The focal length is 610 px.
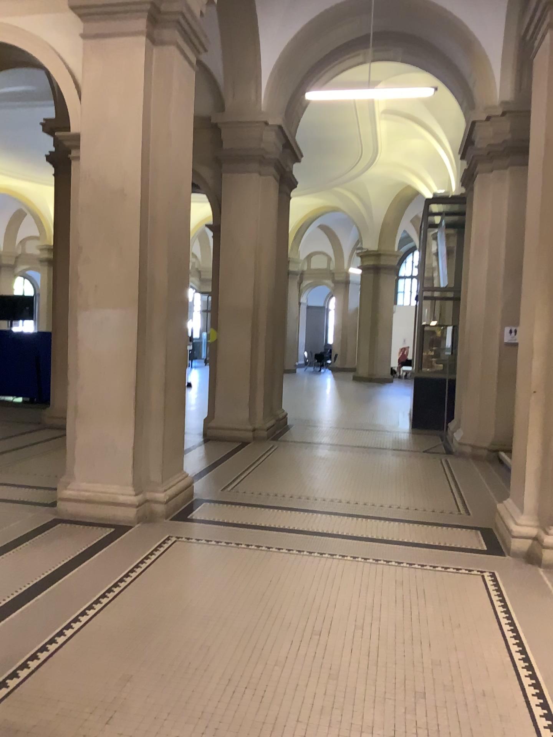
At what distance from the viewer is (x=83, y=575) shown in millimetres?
3842

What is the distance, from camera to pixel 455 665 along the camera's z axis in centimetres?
299

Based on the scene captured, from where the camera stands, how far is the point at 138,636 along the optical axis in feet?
10.3

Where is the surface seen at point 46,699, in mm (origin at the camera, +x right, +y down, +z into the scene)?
(-964, 1426, 2576)

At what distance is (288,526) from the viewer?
4887mm

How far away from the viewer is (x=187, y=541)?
14.9ft

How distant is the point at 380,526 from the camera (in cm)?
494

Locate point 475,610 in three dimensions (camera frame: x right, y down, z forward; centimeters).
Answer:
(117, 147, 360)

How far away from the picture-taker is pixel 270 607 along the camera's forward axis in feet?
11.6

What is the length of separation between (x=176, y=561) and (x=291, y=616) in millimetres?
1057

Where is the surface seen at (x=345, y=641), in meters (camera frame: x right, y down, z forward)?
(0.36, 1.45, 3.16)

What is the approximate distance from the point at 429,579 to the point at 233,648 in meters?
1.58

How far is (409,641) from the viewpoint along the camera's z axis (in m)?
3.19

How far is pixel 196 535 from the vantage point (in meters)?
4.66
